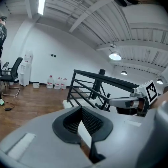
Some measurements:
Which is closest to the camera between the surface at x=120, y=76 and the surface at x=58, y=67? Format: JSON
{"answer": "surface at x=58, y=67"}
Which is closest to the camera between the surface at x=112, y=60 and the surface at x=94, y=39? Format: JSON
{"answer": "surface at x=94, y=39"}
Which is closest to the camera between the surface at x=71, y=52 and the surface at x=49, y=106? Format: JSON
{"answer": "surface at x=49, y=106"}
